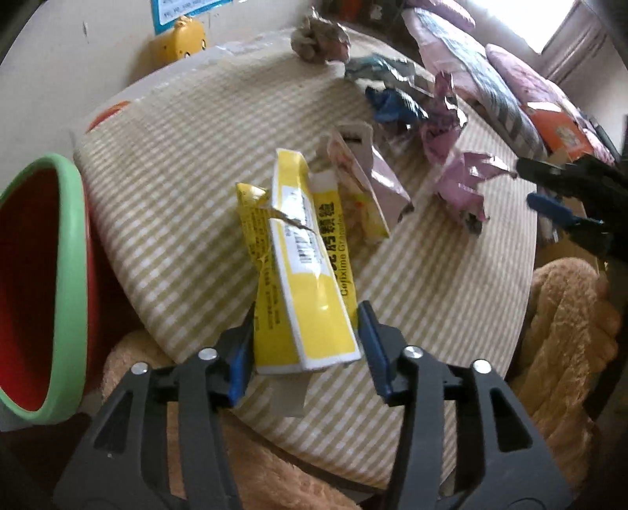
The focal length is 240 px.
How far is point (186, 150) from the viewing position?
167 mm

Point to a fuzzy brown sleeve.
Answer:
(565,337)

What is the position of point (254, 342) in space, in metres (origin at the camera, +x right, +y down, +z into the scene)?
(-0.023, 0.038, 0.088)

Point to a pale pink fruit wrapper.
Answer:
(361, 184)

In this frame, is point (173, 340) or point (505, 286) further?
point (505, 286)

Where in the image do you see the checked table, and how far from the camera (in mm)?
[176,165], 160 mm

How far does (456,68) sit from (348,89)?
1.398ft

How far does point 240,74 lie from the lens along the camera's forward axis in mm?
214

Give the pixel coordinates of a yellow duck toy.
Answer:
(181,40)

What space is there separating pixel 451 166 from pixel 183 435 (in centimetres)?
25.7

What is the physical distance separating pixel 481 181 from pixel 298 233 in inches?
8.16

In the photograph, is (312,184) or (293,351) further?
(312,184)

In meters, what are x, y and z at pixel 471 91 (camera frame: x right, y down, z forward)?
(0.321, -0.313, 0.334)

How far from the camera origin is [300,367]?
7.5 centimetres

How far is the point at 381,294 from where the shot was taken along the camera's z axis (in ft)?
0.530

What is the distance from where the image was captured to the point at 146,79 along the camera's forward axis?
190 mm

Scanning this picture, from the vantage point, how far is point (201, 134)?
0.574 feet

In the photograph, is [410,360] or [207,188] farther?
[207,188]

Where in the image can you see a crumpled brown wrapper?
(318, 37)

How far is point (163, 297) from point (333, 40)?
32.2 centimetres

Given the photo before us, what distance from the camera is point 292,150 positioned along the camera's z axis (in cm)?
18.8

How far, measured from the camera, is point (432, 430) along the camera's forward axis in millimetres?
41
